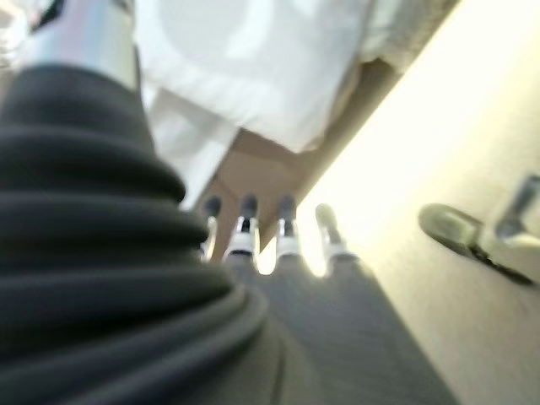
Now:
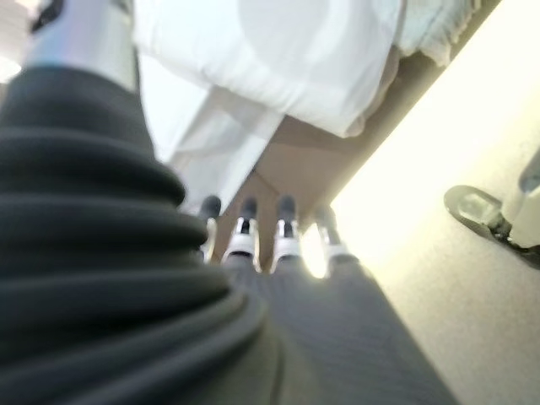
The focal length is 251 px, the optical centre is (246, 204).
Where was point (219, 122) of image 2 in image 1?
[174, 127]
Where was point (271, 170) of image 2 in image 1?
[232, 179]
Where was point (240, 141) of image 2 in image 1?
[198, 147]
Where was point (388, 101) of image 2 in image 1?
[350, 109]
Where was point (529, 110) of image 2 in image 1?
[487, 119]
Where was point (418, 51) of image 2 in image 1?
[378, 57]
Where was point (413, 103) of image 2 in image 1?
[375, 111]
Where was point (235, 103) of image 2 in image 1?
[191, 106]
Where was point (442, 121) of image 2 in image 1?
[403, 128]
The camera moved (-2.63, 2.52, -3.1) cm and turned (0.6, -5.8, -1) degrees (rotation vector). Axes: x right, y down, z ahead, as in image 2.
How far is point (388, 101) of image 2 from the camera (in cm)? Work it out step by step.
Match in image 1: (350, 109)
Lens distortion: small
With the camera's turn undone = (350, 109) rotated by (-0.6, 5.8, 1) degrees = (382, 110)
Parallax in y = 110 - 101 = 9 px, too small to triangulate
Estimated depth ≈ 40.1 cm
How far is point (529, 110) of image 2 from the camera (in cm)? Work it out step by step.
Match in image 1: (487, 119)
Lens distortion: too large to triangulate
Estimated depth ≈ 41.7 cm
